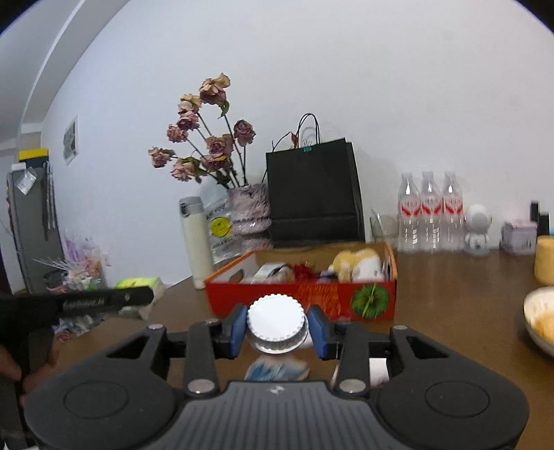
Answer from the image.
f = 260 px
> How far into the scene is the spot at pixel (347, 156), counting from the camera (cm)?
59.4 centimetres
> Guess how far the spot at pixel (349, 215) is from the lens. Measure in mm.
634 millimetres
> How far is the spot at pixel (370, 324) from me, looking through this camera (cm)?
35.6 centimetres
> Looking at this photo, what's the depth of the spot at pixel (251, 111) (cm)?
78.2 centimetres
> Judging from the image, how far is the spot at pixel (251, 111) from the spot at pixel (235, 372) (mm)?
790 millimetres
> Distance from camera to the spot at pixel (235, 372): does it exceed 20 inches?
No
